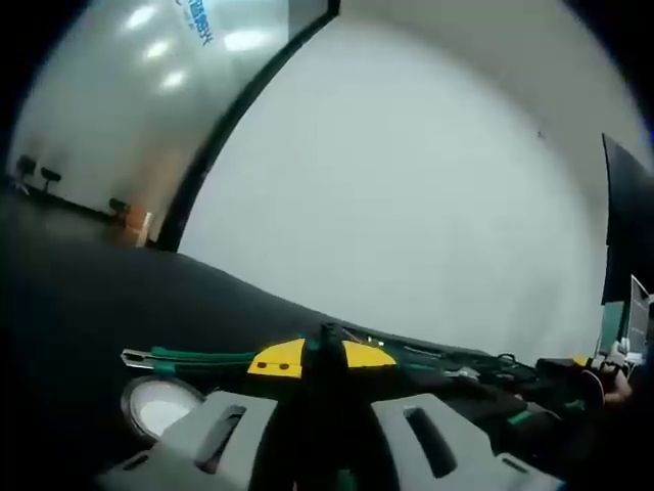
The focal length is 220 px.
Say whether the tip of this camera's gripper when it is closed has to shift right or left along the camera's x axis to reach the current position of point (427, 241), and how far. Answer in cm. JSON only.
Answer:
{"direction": "right", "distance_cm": 32.9}

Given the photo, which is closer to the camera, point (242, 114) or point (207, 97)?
point (207, 97)

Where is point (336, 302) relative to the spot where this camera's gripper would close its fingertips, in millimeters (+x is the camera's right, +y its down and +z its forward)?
(20, 120, 507)

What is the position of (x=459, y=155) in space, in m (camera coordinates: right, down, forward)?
(0.538, -0.372, 0.735)

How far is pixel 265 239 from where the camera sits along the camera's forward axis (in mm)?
623

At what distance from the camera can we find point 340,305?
2.071 feet

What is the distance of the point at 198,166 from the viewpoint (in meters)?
0.587

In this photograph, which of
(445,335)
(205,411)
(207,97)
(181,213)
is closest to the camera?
(205,411)

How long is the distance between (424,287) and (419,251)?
12.5cm

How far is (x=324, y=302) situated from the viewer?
2.057ft

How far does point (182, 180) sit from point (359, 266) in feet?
2.063

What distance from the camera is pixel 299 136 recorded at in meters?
0.664

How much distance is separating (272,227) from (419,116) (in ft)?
2.412

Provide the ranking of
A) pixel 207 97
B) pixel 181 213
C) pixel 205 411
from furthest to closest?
1. pixel 181 213
2. pixel 207 97
3. pixel 205 411

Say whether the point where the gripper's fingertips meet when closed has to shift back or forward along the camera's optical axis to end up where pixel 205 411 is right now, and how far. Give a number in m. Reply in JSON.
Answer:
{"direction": "back", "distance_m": 0.080}

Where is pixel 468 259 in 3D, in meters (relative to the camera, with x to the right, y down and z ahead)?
(0.518, 0.054, 0.696)

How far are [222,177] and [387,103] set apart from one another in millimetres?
689

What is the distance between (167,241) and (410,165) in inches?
34.27

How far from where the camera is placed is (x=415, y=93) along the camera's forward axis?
29.35 inches

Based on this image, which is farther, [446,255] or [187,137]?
[446,255]

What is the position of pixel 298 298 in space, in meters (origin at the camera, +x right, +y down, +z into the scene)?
(-0.094, 0.157, 0.620)

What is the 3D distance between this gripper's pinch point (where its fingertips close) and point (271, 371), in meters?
0.054

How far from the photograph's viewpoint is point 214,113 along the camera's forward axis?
537 millimetres

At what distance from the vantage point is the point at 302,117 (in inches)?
26.48

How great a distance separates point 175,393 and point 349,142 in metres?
0.760

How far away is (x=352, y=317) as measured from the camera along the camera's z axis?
0.631 meters

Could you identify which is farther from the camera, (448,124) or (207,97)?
(448,124)
